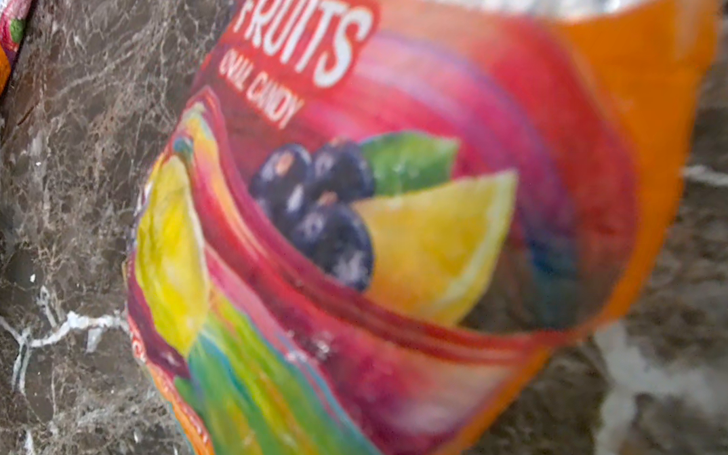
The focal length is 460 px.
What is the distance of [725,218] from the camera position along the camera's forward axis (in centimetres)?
9.8

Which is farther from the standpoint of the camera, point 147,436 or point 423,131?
point 147,436

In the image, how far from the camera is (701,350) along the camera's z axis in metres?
0.098

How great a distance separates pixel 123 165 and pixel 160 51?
4.3cm

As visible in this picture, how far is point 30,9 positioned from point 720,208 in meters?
0.268

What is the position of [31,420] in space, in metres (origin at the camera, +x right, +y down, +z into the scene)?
(-0.159, 0.087, 0.185)

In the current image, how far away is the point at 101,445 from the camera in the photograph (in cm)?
16.3

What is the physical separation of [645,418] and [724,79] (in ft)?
0.196

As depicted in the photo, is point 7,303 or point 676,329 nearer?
point 676,329

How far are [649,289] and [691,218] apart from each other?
14 mm

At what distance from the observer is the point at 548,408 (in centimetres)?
10.6

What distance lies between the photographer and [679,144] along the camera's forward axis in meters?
0.096

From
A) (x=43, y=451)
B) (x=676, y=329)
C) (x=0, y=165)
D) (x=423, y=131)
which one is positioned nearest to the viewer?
(x=423, y=131)

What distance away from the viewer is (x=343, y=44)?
7.7 centimetres

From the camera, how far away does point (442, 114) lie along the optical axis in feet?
0.230

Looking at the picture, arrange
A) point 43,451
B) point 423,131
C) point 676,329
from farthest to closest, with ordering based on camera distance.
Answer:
point 43,451, point 676,329, point 423,131

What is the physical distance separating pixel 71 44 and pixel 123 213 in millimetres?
84

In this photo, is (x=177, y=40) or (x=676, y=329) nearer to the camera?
(x=676, y=329)

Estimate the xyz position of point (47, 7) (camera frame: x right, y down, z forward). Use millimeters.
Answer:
(-150, -99, 196)

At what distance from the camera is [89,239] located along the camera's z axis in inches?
6.82

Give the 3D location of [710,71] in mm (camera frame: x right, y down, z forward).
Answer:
(60, -26, 101)

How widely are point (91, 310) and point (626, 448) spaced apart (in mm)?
179

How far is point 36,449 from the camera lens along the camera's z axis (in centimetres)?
18.1
